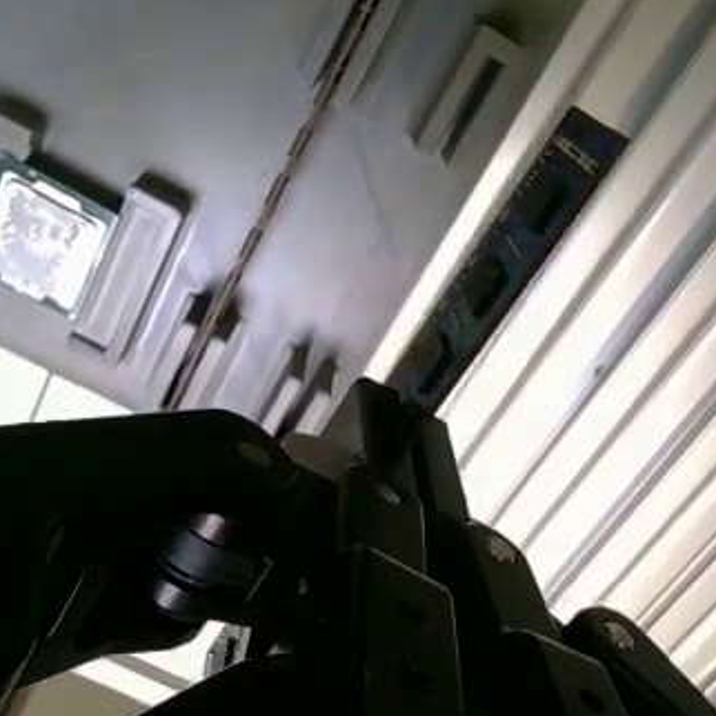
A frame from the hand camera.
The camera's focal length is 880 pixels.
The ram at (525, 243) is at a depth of 14 centimetres.
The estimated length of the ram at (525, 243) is 5 centimetres.
